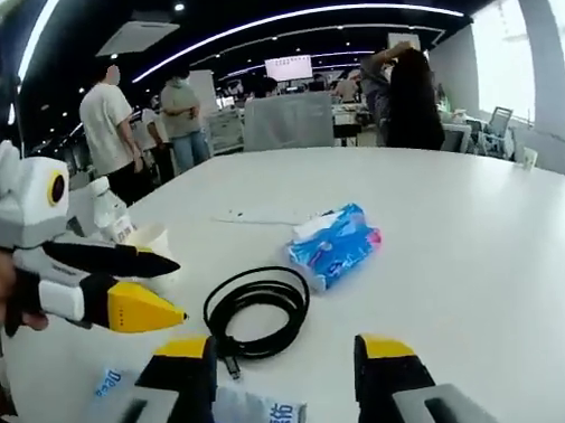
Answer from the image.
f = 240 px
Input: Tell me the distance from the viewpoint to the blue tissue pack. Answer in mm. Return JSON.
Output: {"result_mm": 300}
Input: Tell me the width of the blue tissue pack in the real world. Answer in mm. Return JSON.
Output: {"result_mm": 83}
